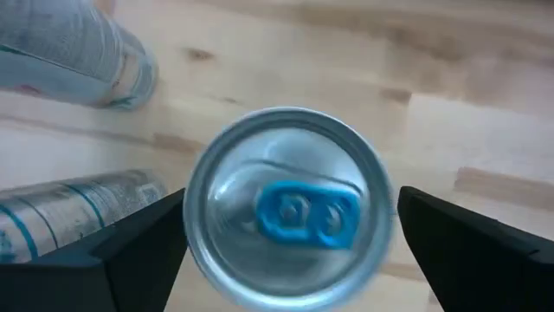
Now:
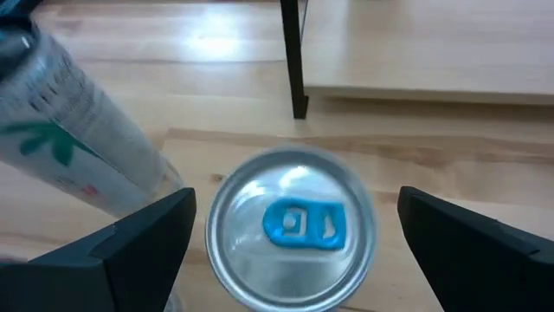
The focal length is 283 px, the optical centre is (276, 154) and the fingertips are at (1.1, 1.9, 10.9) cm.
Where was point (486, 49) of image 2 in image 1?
out of view
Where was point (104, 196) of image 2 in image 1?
[49, 93]
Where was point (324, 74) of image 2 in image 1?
out of view
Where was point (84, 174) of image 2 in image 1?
[17, 76]
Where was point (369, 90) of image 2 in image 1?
out of view
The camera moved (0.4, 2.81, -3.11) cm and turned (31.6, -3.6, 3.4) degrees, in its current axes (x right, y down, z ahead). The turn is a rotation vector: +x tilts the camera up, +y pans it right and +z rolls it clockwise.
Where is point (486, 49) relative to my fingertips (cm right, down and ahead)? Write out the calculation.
Match in image 1: out of view, so can't triangulate
Estimated depth: about 22.5 cm
Right of the camera: about 17.1 cm
Down from the camera: about -8.5 cm
From the fingertips = (right, down, depth) - fingertips = (17.1, -8.5, 22.5) - (1.1, 1.9, 10.9) = (16.0, -10.4, 11.6) cm
Between the fingers? no
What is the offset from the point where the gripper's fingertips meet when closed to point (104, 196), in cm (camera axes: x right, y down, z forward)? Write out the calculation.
Match in image 1: (49, 93)
Lens distortion: small
Corrected for the turn = (49, 93) rotated by (-31.6, 3.6, -3.4) degrees = (68, 267)
Disparity in y = 267 - 196 = 71 px
Pixels from centre = 267 - 154 = 113 px
Depth = (focal length * move down - pixels from centre * move ahead) / disparity = (283 * 2.81 - 113 * (-3.11)) / 71 = (795.23 - (-351.43)) / 71 = 1146.66 / 71 = 16.2 cm
Right of the camera: about -10.0 cm
Down from the camera: about 2.4 cm
From the fingertips = (right, down, depth) - fingertips = (-10.0, 2.4, 16.2) - (1.1, 1.9, 10.9) = (-11.1, 0.5, 5.3) cm
Between the fingers? no
